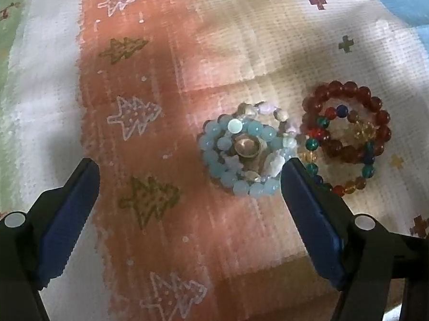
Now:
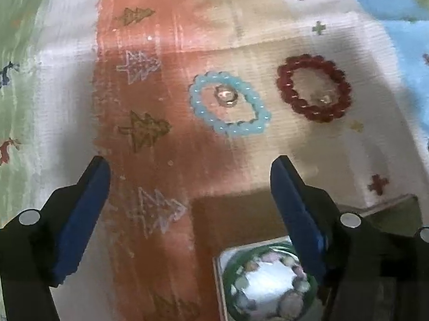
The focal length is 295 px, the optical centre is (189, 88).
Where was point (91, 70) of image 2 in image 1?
[78, 125]
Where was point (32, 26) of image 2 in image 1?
[6, 70]
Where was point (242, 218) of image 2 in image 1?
[274, 290]
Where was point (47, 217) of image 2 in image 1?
on the gripper
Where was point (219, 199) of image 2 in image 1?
[246, 274]
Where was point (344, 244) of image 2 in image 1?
on the gripper
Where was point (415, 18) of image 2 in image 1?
out of view
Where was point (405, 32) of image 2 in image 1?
out of view
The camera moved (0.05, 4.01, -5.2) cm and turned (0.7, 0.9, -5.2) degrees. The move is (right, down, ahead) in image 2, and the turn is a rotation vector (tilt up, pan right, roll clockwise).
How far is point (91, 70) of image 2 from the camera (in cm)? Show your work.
Same point in image 1: (78, 125)
Lens distortion: too large to triangulate
Estimated depth ≈ 26.5 cm
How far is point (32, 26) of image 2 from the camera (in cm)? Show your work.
Same point in image 1: (6, 70)
Lens distortion: too large to triangulate
Estimated depth ≈ 29.3 cm
